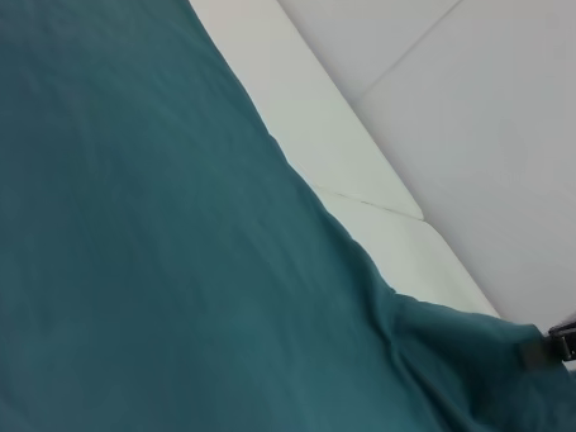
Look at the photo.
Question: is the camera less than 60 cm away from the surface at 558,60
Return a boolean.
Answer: false

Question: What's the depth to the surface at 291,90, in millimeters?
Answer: 842

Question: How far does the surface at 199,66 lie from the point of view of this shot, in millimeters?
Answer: 659

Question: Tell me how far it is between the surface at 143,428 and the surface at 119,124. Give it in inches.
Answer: 8.9

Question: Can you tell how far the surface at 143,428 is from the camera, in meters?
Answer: 0.321

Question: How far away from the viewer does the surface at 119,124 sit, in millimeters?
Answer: 488

